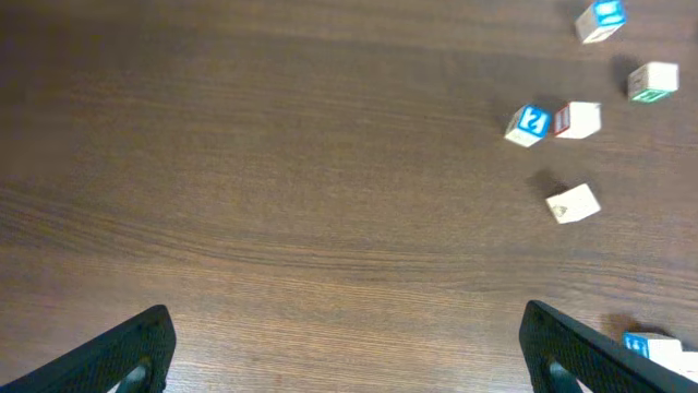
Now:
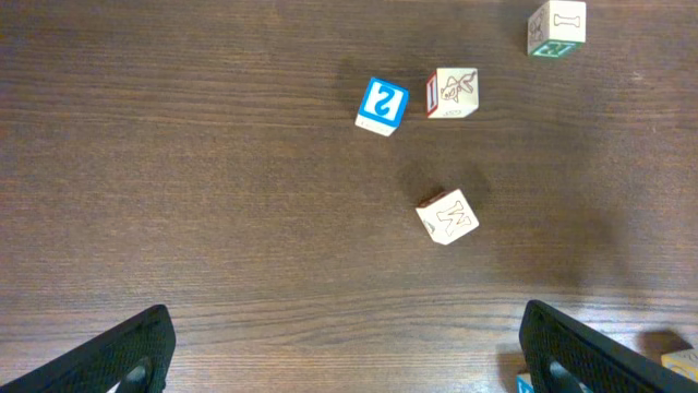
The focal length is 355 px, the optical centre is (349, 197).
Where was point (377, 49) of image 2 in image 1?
[520, 88]
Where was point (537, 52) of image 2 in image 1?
[636, 97]
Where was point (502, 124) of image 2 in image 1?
[609, 146]
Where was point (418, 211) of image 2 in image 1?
[548, 200]
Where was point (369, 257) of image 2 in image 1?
[511, 230]
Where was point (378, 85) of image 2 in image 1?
[530, 109]
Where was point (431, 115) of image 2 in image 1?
[558, 135]
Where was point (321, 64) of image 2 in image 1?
[481, 95]
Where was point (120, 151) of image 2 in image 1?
[343, 141]
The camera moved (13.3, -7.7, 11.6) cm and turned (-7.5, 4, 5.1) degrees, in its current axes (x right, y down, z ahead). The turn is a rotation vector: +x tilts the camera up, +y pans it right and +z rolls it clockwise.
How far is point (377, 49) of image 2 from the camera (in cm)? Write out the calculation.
Match in image 1: (520, 88)
Lens distortion: small
Corrected for the turn = (520, 88) rotated by (7.5, -4, -5.1) degrees = (486, 25)
Disparity in x = 486 - 377 = 109 px
Pixels from centre = 486 - 349 = 137 px
Depth = (focal length * move right - pixels from centre * move ahead) / disparity = (355 * 13.3 - 137 * 11.6) / 109 = (4721.5 - 1589.2) / 109 = 3132.3 / 109 = 28.7 cm
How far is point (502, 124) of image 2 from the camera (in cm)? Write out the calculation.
Match in image 1: (609, 146)
Lens distortion: small
Corrected for the turn = (609, 146) rotated by (7.5, -4, -5.1) degrees = (573, 79)
Disparity in x = 573 - 502 = 71 px
Pixels from centre = 573 - 349 = 224 px
Depth = (focal length * move right - pixels from centre * move ahead) / disparity = (355 * 13.3 - 224 * 11.6) / 71 = (4721.5 - 2598.4) / 71 = 2123.1 / 71 = 29.9 cm
